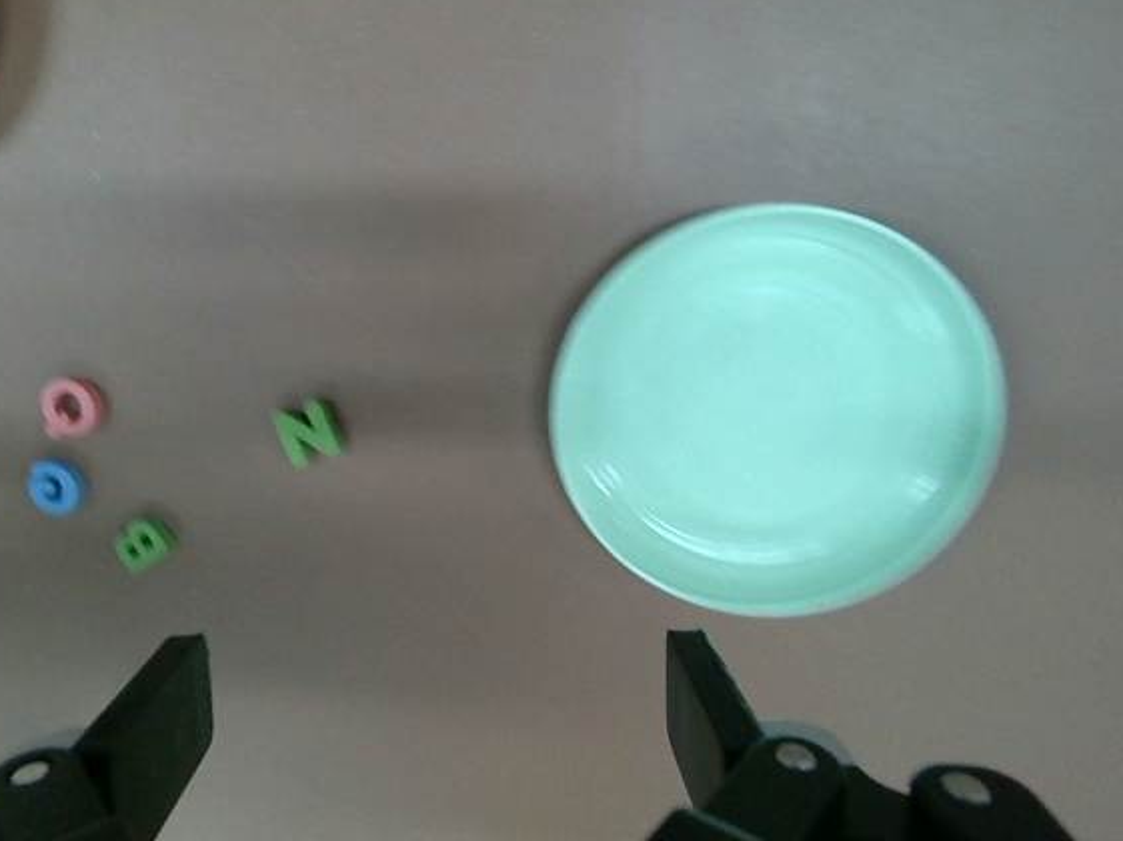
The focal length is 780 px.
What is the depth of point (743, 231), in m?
0.35
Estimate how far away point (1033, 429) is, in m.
0.36
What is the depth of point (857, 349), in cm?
36.2
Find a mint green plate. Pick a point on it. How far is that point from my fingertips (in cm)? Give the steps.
Where the fingertips would meet: pixel (438, 645), depth ≈ 16.4 cm
Mint green plate: pixel (779, 379), depth ≈ 37.2 cm
Ahead = object depth - fingertip depth = 37.2 - 16.4 = 20.8 cm
Right of the fingertips ≈ 15.0 cm
Down from the fingertips ≈ -5.2 cm
Distance = sqrt(ahead^2 + right^2 + down^2) = sqrt(20.8^2 + 15.0^2 + (-5.2)^2) = 26.2 cm
